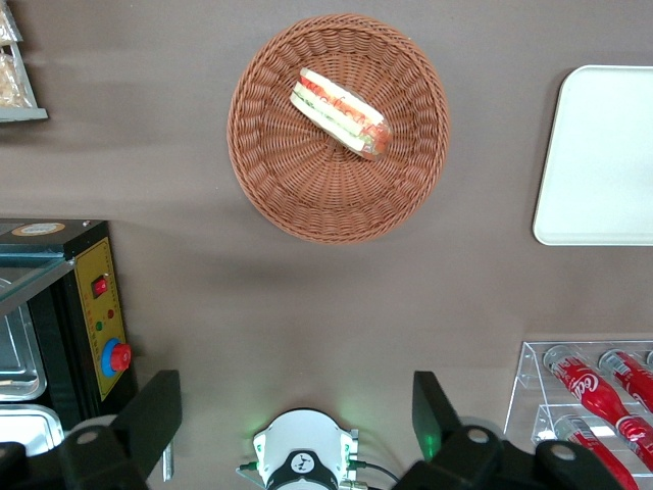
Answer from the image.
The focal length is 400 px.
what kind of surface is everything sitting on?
it's all on a plain, smooth grey-brown surface.
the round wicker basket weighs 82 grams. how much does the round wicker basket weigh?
it weighs 82 grams.
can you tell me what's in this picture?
it's a view from above of a grey-brown surface with a packaged sandwich in a round wicker basket, a white tray, some red bottles in a clear holder, a black and yellow appliance, and part of a robot with dark gripper jaws at the bottom.
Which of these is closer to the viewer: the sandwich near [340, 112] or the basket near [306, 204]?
sandwich
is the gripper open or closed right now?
the gripper is open, with its two dark jaws spread wide apart.
